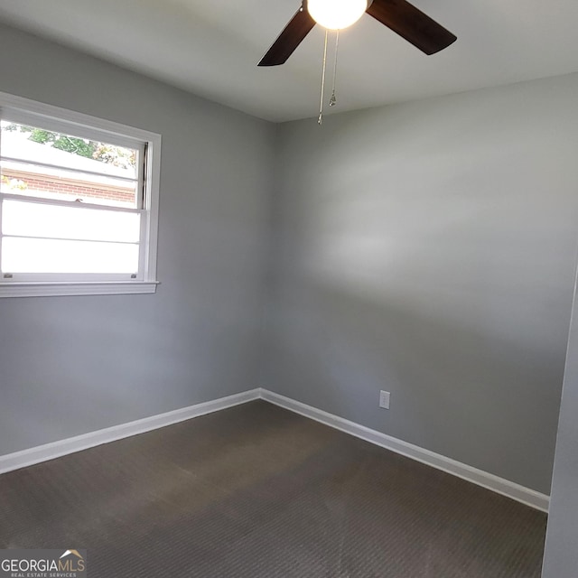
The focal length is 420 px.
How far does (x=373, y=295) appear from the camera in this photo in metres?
3.21

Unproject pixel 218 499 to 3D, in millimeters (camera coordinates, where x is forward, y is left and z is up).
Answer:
(2369, 397, -1181)

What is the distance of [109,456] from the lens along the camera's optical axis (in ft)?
9.05

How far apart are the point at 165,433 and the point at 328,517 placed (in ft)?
4.74

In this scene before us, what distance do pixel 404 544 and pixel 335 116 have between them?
9.71ft

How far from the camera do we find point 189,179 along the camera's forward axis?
10.6ft

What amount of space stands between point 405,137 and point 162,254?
196cm

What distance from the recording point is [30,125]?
2.50 metres

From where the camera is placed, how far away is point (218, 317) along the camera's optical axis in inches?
141

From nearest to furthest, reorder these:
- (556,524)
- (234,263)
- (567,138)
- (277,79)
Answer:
(556,524) < (567,138) < (277,79) < (234,263)

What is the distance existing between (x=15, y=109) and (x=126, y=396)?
1.95 meters

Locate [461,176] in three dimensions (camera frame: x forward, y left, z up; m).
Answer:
(2.76, -1.13, 0.73)

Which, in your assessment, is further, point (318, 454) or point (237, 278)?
point (237, 278)

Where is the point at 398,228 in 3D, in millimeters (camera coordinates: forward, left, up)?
(3057, -793, 440)

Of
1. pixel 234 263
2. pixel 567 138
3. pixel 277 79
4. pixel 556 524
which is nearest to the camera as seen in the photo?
pixel 556 524

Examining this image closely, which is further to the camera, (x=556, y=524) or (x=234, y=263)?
(x=234, y=263)

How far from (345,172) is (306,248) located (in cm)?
70

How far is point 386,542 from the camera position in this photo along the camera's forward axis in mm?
2100

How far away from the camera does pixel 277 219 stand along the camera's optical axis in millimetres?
3850

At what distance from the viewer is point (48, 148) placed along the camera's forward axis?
2.60 metres

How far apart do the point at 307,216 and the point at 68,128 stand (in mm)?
1858

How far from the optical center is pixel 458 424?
2.81m

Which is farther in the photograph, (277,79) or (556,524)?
(277,79)
